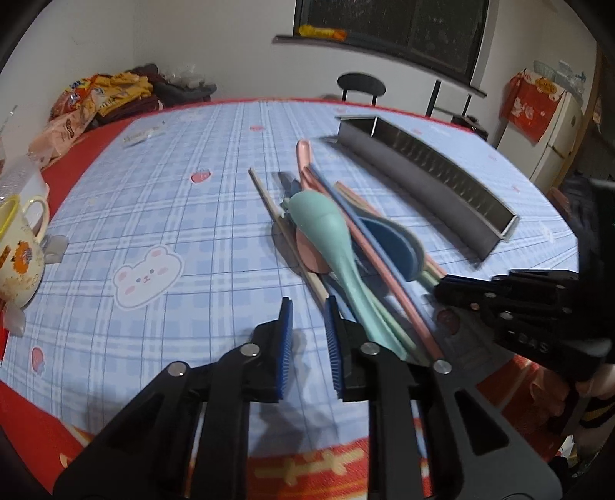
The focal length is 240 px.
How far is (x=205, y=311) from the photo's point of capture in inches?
5.83

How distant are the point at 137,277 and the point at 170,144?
0.256m

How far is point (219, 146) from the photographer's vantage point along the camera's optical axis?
1.002ft

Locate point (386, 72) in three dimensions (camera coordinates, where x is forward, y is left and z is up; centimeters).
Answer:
(106.3, -46.4, 102.9)

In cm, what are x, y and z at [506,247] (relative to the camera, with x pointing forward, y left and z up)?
(23.1, -26.2, -0.1)

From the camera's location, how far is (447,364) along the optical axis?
0.210ft

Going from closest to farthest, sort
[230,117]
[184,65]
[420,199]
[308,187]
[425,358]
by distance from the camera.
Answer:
1. [425,358]
2. [308,187]
3. [420,199]
4. [230,117]
5. [184,65]

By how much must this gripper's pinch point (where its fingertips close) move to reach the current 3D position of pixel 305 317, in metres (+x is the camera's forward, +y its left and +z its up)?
(0.024, 0.002, -0.013)

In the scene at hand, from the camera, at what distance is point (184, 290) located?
156 millimetres

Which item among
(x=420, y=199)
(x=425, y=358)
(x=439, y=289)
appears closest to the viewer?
(x=425, y=358)

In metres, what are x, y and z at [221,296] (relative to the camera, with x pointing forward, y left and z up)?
(0.158, 0.061, -0.035)

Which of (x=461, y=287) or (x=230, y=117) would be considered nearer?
(x=461, y=287)

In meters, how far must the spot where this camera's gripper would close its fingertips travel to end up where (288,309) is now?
0.024

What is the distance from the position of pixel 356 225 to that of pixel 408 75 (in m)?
1.494

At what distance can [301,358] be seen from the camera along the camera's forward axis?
0.446 ft

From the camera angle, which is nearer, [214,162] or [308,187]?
[308,187]

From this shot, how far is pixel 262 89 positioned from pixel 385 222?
1229 millimetres

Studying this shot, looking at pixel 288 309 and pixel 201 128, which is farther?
pixel 201 128

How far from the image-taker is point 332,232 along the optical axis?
163 millimetres

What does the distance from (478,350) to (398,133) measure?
328mm

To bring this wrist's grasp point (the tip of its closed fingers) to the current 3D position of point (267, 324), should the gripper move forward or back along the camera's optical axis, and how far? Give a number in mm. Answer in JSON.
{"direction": "back", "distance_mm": 34}

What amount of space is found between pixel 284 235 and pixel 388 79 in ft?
4.689

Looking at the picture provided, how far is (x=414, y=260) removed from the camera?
158 millimetres

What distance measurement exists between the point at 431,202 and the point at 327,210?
0.501 feet

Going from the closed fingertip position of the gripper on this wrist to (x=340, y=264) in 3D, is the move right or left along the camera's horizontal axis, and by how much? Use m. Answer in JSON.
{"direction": "right", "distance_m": 0.023}

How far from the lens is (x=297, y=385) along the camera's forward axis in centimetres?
12.4

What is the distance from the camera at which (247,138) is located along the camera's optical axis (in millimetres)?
326
